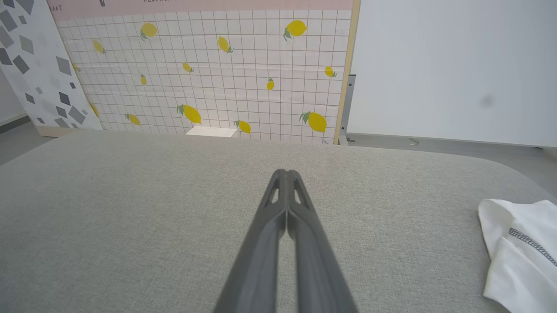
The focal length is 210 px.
Q: Measure the surface at [203, 99] to the surface at [433, 138], straight line. In mm, please.
A: It's about 1140 mm.
Q: Measure the surface at [471, 234] to the surface at [461, 94], straight line. In mm, please.
A: It's about 986 mm.
Q: Measure the surface at [230, 125] to the surface at [59, 54], straight line. In mm, please.
A: It's about 890 mm.
